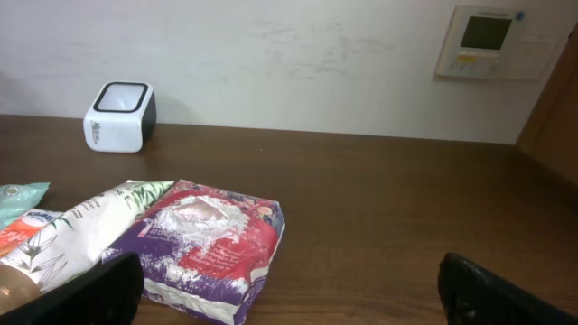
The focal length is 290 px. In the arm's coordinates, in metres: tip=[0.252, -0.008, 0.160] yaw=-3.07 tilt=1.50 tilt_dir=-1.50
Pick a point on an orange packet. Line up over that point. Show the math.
Orange packet: pixel (37, 218)
Spot straight below the gripper: below the image
Gap right in the image ~ -0.256 m
Gap up in the image ~ 0.174 m
Image right, in the arm's axes = (cos(yaw), sin(yaw)) = (cos(-3.07), sin(-3.07)) = (-0.997, -0.072)
Image up, in the arm's axes = (-sin(yaw), cos(yaw)) = (0.072, -0.997)
Move = gap right * image right + gap up * image up = -0.256 * (-0.997, -0.072) + 0.174 * (0.072, -0.997) = (0.268, -0.155) m
Goal = tip + move = (0.252, -0.008) + (0.268, -0.155) = (0.520, -0.163) m
Length of the move = sqrt(0.268**2 + (-0.155)**2) = 0.310 m
Lined up already (within 0.02 m)? 0.310 >= 0.02, so no
